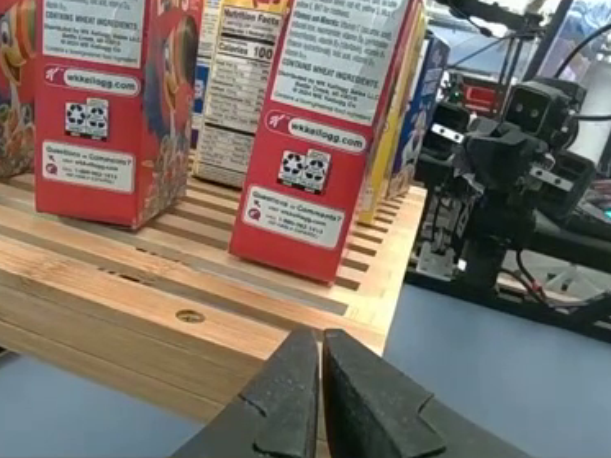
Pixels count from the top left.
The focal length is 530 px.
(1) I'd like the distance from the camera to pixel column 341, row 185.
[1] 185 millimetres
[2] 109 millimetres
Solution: [1] 185 millimetres
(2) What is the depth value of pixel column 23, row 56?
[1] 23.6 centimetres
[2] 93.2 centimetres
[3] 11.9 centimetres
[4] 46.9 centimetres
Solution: [1] 23.6 centimetres
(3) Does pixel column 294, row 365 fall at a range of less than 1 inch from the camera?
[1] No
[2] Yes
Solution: [1] No
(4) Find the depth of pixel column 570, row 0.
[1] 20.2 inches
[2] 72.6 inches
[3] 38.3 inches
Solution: [3] 38.3 inches
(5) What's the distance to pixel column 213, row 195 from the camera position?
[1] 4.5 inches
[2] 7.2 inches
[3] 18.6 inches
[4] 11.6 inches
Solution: [4] 11.6 inches
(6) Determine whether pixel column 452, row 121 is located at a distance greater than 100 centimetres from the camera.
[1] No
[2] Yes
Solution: [1] No
